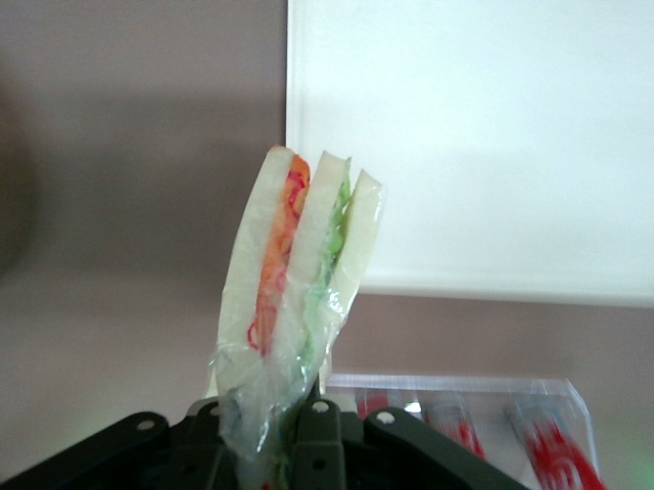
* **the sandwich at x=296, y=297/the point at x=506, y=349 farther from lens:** The point at x=506, y=349
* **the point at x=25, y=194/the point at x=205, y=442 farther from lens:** The point at x=25, y=194
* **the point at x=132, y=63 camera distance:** 0.286 m
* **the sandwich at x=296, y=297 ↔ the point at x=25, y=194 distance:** 0.324 m
